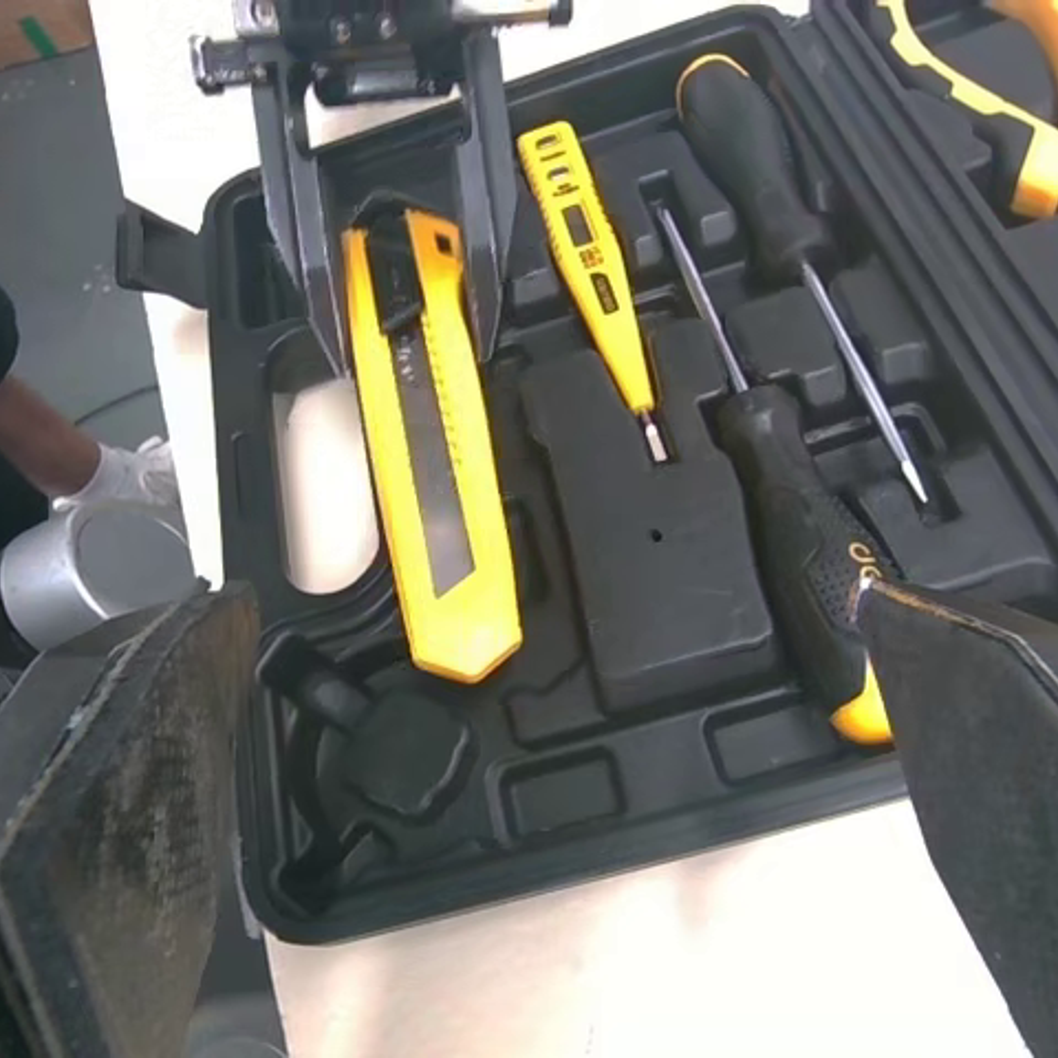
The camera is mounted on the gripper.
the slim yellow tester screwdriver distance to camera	245 mm
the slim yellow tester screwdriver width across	15 mm
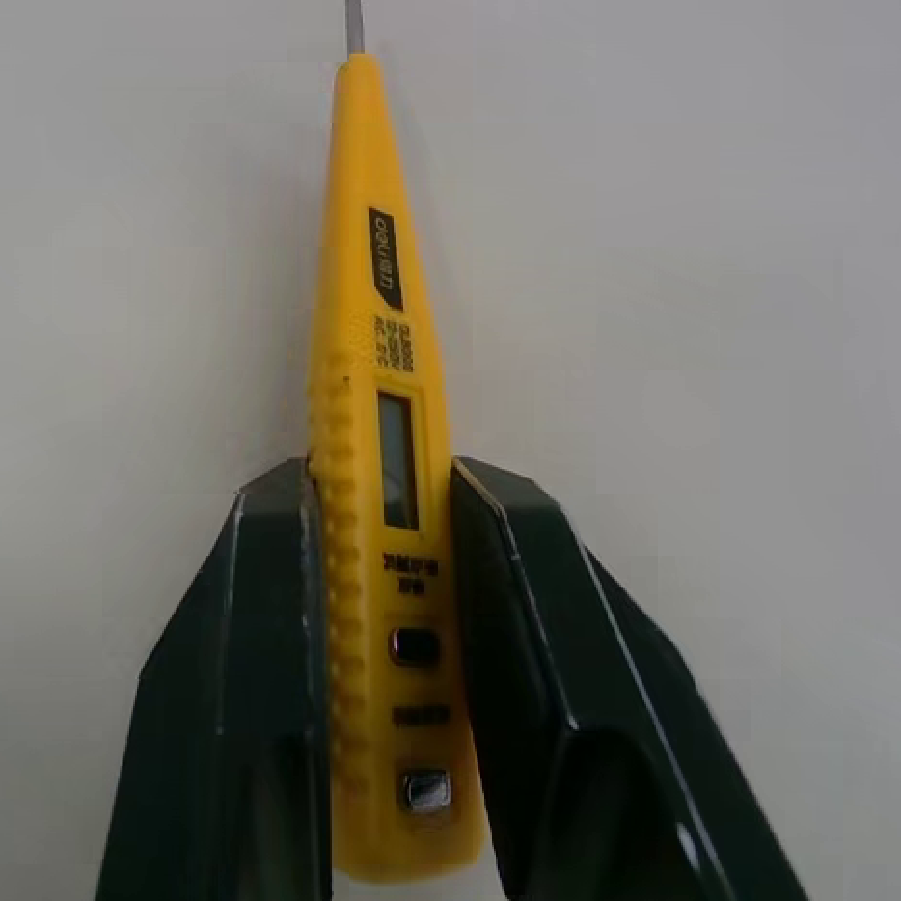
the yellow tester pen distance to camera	80 mm
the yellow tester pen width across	17 mm
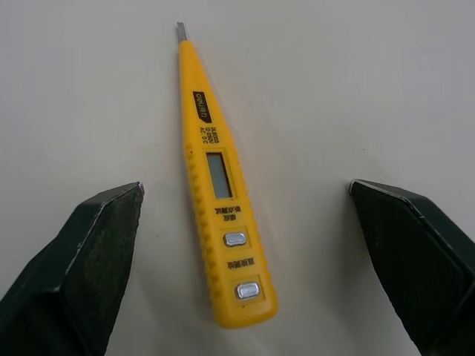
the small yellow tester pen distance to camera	88 mm
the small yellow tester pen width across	17 mm
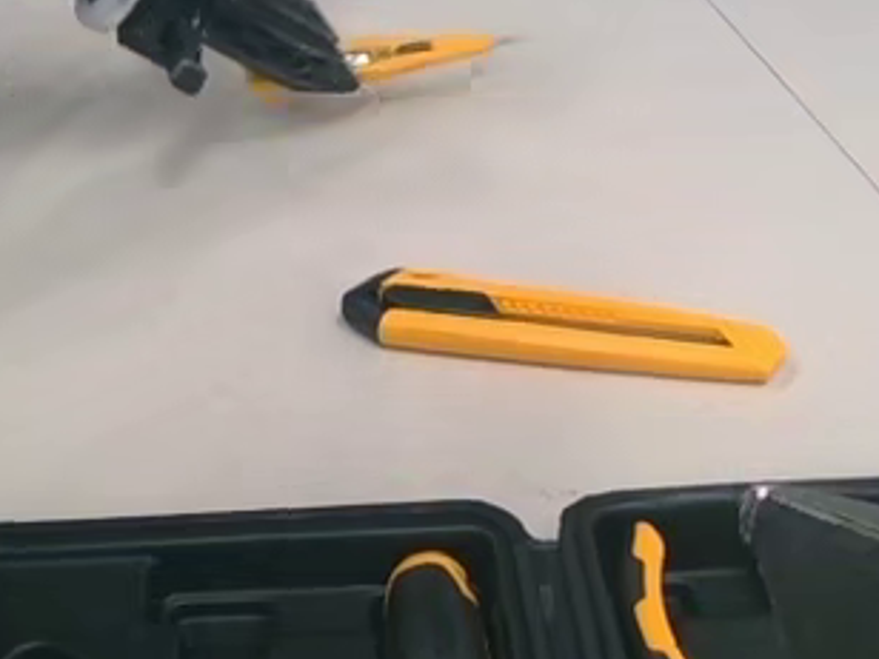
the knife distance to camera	374 mm
